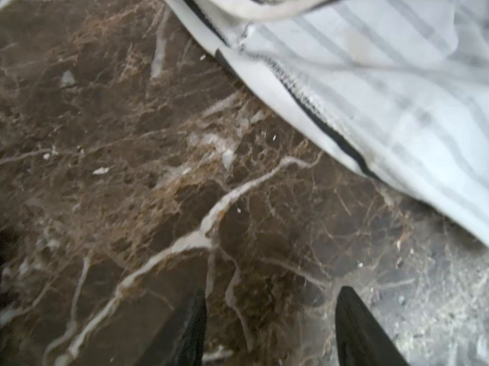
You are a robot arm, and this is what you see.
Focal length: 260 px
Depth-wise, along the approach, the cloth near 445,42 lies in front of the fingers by 7.1 cm.
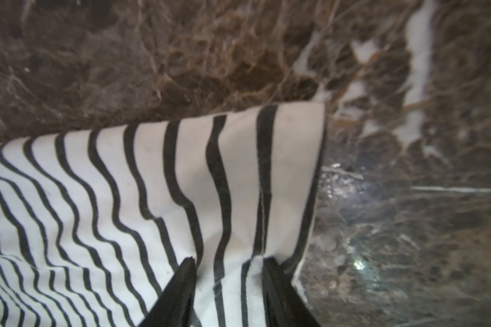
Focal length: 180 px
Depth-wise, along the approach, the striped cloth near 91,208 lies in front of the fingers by 1.4 cm.
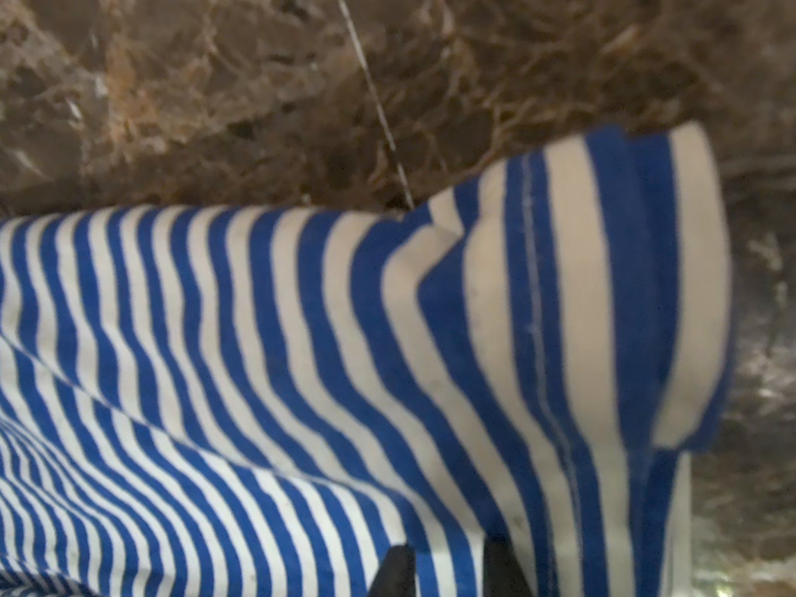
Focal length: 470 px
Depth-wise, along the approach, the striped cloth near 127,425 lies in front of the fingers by 2.4 cm.
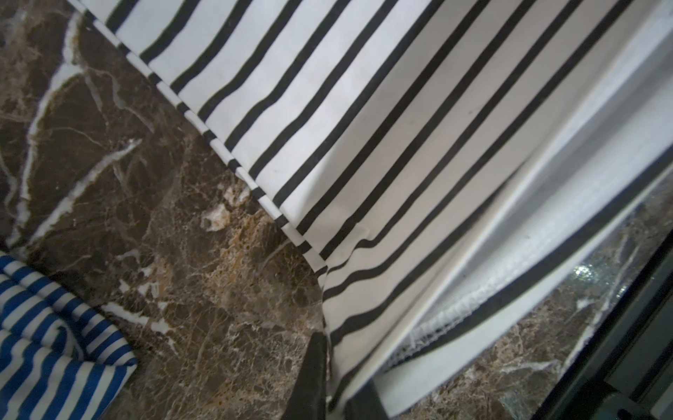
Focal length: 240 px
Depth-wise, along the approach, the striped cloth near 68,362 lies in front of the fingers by 0.7 cm.
